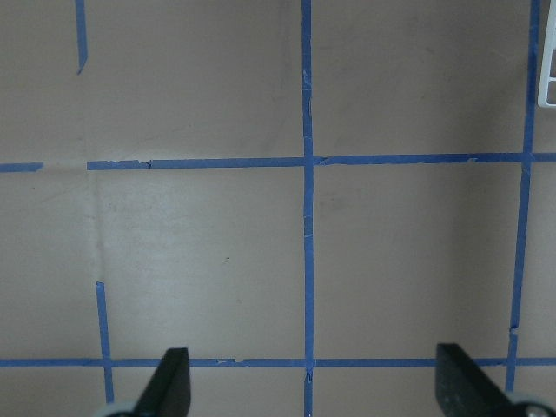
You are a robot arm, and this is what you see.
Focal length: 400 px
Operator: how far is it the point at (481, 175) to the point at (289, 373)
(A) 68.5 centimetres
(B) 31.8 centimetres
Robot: B
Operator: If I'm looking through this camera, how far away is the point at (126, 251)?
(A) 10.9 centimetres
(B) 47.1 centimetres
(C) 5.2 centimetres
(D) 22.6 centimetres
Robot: B
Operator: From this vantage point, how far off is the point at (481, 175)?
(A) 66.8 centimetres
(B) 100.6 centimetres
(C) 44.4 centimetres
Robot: C
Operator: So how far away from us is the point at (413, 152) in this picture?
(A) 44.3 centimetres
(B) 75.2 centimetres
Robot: A
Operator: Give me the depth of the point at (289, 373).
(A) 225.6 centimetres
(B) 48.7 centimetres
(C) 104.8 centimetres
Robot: B
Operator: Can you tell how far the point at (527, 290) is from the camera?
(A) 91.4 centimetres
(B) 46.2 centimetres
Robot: B
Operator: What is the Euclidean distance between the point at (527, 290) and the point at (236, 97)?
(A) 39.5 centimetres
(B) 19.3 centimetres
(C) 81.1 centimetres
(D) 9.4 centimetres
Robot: A
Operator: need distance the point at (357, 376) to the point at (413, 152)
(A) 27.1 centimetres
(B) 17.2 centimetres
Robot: A
